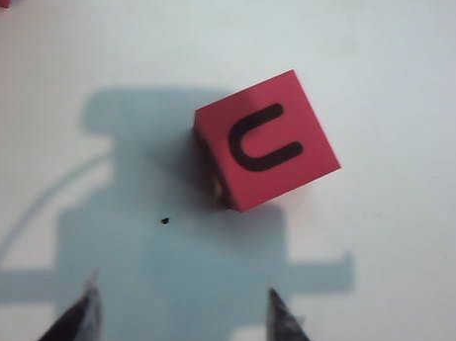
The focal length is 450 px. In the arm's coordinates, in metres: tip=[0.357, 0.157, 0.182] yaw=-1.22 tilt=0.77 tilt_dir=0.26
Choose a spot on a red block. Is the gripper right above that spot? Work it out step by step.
Red block: at (264, 139)
Spot straight below the gripper: (185, 253)
Error right in the image ≈ 0.033 m
Error up in the image ≈ 0.053 m
Image right, in the arm's axes = (cos(yaw), sin(yaw)) = (cos(-1.22), sin(-1.22)) = (0.344, -0.939)
Image up, in the arm's axes = (-sin(yaw), cos(yaw)) = (0.939, 0.344)
Move = error right × image right + error up × image up = 0.033 × (0.344, -0.939) + 0.053 × (0.939, 0.344) = (0.061, -0.013) m
New position = tip + move = (0.357, 0.157) + (0.061, -0.013) = (0.418, 0.144) m
Length of the move = √(0.061² + (-0.013)²) = 0.062 m
Lined up (within 0.02 m)? 0.062 ≥ 0.02, so no
